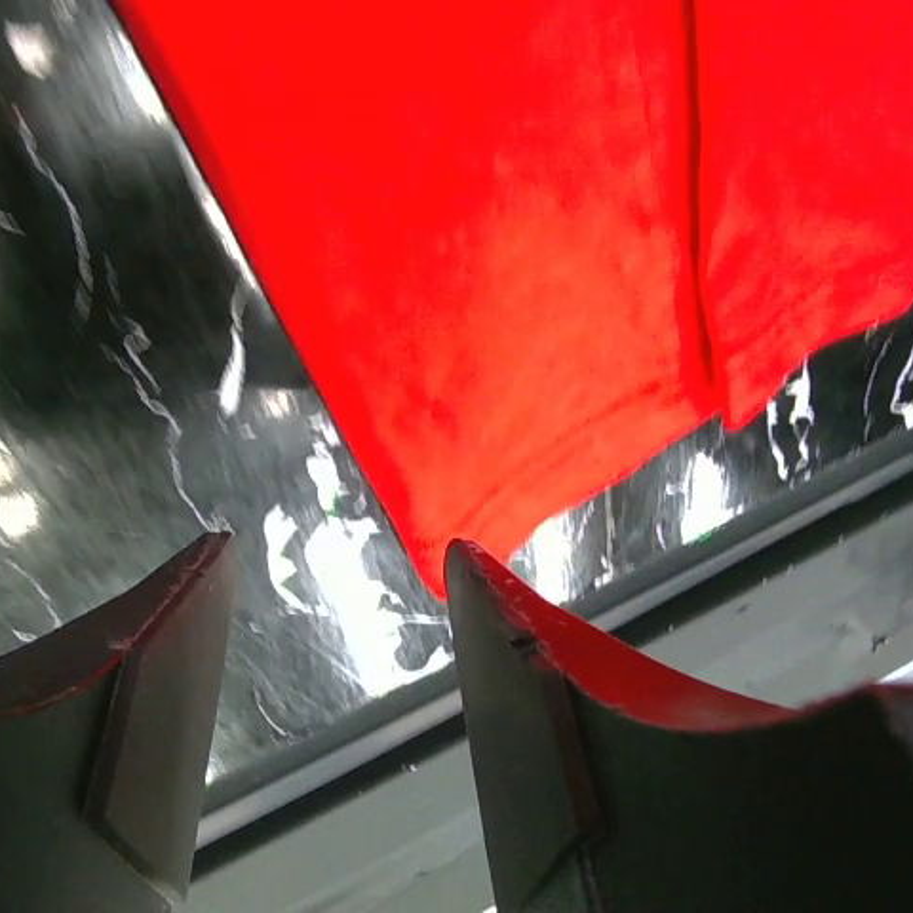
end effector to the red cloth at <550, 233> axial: 7.5 centimetres.
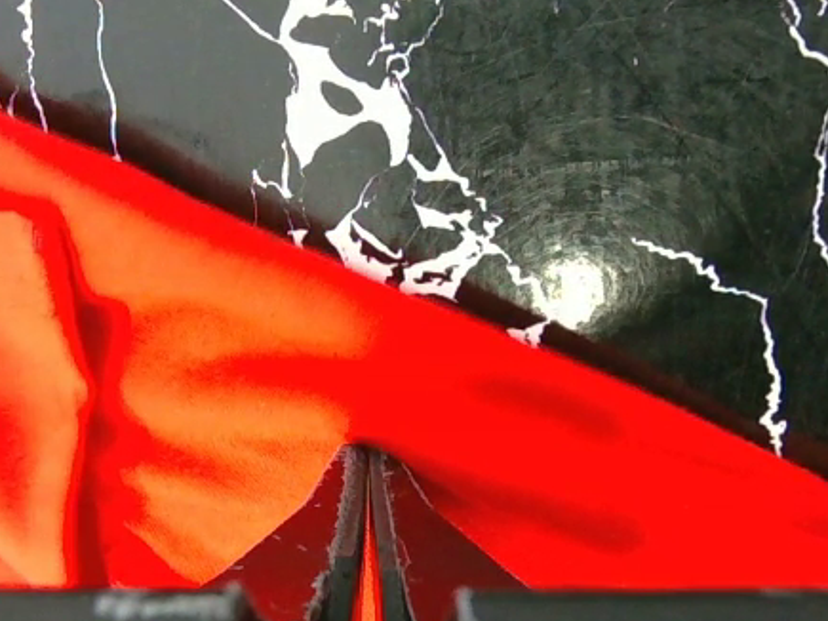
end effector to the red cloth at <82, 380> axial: 3.1 centimetres.
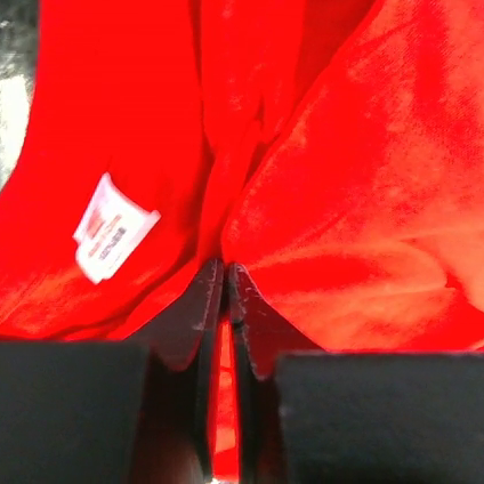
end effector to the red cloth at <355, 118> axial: 3.7 centimetres.
